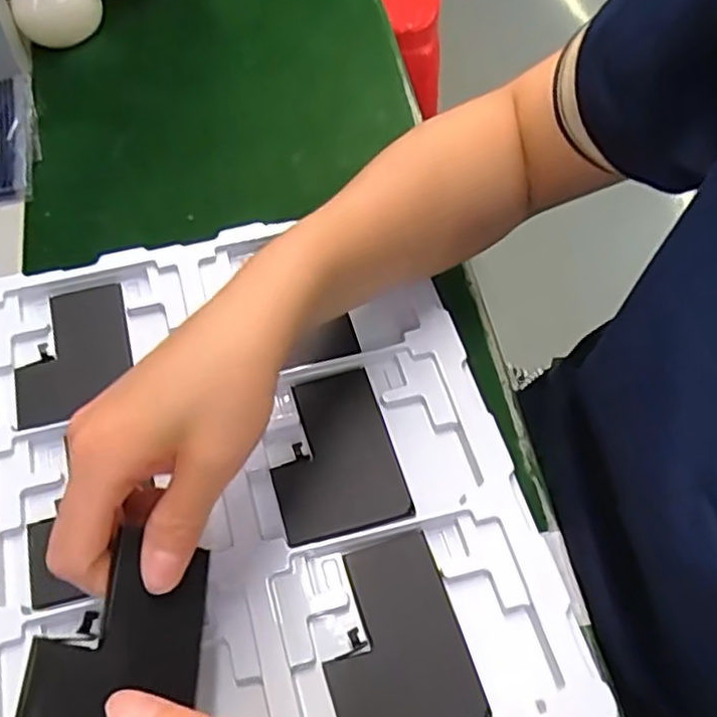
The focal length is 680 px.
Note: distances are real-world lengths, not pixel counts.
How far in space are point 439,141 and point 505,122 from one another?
4.4cm

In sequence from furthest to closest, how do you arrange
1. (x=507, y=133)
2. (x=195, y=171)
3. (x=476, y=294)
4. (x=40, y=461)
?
(x=195, y=171), (x=476, y=294), (x=507, y=133), (x=40, y=461)

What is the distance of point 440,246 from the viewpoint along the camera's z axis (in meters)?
0.376

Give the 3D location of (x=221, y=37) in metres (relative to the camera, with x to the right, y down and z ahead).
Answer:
(-0.116, -0.267, 0.588)

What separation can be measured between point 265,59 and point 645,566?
0.479 meters

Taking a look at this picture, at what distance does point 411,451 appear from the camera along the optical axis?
1.200ft

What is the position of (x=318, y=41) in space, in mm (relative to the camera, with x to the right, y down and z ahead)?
(-35, -262, 591)

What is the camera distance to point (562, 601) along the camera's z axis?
316 millimetres

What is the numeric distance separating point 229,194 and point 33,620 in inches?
13.46

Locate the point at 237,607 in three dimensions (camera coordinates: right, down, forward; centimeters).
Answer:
(-5.8, 11.9, 31.1)

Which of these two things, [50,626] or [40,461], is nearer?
[50,626]

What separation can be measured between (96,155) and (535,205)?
31.3cm

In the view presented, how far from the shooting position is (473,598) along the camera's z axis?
0.324 metres

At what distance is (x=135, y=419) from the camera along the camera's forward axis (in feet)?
0.776

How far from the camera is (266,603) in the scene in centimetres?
31.3

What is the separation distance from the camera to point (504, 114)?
0.393 meters

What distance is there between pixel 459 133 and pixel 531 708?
11.35 inches

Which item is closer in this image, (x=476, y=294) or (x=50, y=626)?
(x=50, y=626)

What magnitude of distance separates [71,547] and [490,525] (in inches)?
7.79

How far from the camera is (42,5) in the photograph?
54.2 cm

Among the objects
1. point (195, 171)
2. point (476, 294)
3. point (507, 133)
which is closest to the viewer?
point (507, 133)

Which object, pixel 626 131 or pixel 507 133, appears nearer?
pixel 626 131

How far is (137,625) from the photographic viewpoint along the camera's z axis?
24.5 cm
